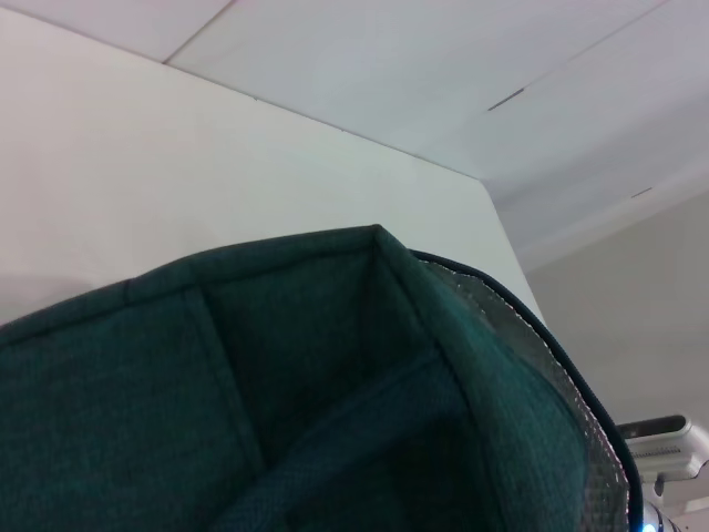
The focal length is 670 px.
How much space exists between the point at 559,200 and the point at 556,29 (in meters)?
0.64

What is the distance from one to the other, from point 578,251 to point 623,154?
682mm

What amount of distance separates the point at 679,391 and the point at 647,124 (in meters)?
0.91

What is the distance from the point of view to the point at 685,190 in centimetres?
152.1

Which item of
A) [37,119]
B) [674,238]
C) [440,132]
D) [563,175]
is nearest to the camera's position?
[37,119]

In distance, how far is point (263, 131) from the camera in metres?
0.57

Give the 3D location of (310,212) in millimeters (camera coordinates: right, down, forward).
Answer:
(-32, -49, 580)

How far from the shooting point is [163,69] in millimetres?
497

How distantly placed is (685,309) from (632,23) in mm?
1155

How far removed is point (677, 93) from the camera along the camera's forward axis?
35.98 inches

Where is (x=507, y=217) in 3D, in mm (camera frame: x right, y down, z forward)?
(295, -96, 1248)

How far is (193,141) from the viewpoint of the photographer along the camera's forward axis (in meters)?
0.49

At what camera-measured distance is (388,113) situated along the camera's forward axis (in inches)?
27.37

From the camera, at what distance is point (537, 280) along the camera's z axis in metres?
1.80

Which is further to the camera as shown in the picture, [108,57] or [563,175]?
[563,175]

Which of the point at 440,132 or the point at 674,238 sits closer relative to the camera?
the point at 440,132

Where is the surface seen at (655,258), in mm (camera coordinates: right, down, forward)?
(755, -27, 1673)

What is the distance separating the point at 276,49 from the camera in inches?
20.84

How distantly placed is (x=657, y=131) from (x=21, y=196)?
3.142ft

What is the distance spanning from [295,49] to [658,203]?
4.158 ft

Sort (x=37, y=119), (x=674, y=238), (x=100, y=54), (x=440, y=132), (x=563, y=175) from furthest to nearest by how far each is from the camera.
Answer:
(x=674, y=238)
(x=563, y=175)
(x=440, y=132)
(x=100, y=54)
(x=37, y=119)

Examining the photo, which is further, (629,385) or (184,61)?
(629,385)

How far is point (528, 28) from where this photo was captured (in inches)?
24.53
